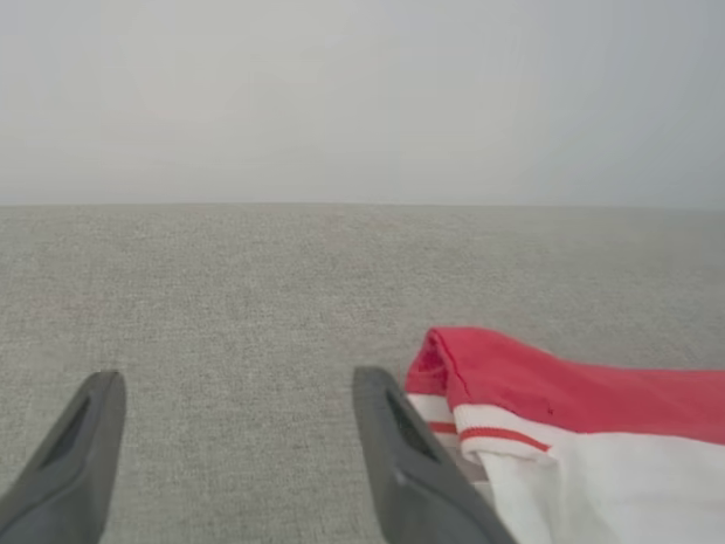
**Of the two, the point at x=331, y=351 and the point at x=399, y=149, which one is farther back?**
The point at x=399, y=149

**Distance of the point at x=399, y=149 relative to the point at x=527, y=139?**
~13.0 cm

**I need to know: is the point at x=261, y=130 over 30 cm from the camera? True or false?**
True

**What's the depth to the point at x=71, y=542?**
~7.1 cm

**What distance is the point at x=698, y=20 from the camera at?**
~57.6 cm

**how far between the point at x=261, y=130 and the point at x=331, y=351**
~31.6 cm

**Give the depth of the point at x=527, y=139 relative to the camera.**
~58.9 cm

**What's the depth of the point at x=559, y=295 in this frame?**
~28.3 cm

